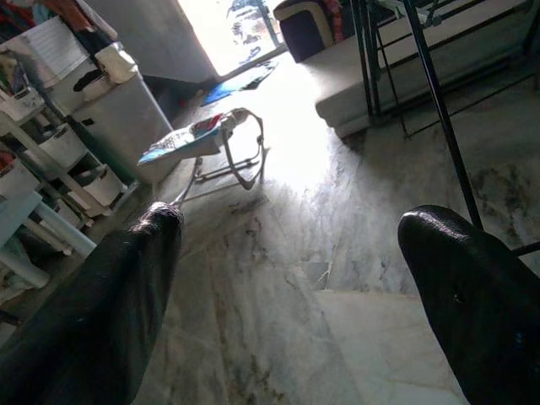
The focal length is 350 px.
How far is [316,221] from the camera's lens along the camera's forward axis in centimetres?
115.9

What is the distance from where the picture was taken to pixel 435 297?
8.6 cm

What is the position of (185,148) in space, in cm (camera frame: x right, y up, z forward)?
(-32.9, 20.4, 127.3)

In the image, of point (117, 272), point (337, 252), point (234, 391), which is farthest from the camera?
point (337, 252)

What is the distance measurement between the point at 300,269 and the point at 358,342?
0.944 feet

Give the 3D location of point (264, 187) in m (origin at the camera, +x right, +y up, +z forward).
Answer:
(-0.038, 0.063, 1.447)

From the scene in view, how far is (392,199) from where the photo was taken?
3.568 ft

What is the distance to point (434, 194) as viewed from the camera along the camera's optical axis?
1028 millimetres

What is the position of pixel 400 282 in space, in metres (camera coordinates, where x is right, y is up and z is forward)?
(0.324, -0.203, 0.869)

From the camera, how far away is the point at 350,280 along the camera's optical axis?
3.060 ft

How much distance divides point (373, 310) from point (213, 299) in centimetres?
50.7

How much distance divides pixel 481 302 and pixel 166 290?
75 mm

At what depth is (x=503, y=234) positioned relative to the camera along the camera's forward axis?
0.841 meters

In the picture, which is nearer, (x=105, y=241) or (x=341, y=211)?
(x=105, y=241)

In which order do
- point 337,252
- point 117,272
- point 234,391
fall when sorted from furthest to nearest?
point 337,252, point 234,391, point 117,272

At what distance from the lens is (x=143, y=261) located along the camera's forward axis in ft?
0.240

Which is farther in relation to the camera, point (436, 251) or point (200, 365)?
point (200, 365)

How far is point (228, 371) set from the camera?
34.84 inches

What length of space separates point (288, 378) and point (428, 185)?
702mm

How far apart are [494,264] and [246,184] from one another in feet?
4.318

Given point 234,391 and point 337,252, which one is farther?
point 337,252

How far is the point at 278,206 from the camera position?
1.311 meters

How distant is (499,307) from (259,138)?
170.3 cm
